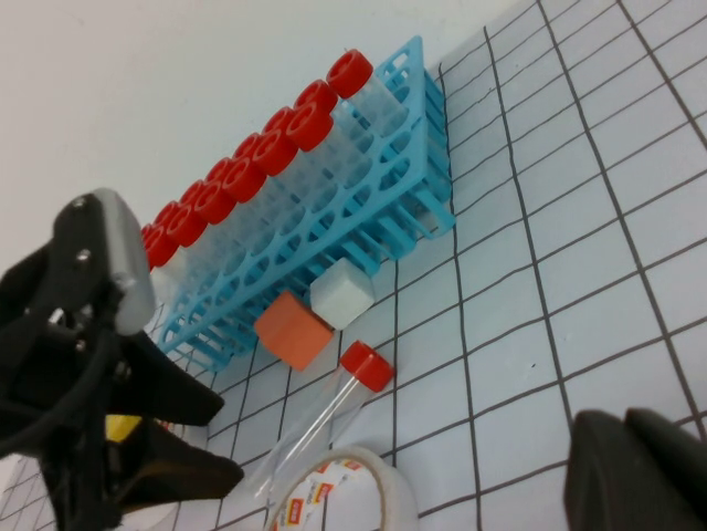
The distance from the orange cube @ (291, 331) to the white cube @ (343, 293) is 44 millimeters.
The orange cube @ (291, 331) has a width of 48 millimeters.
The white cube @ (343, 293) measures 42 millimeters across.
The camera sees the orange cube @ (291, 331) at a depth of 448 millimeters.
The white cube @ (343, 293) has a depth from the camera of 439 millimeters.
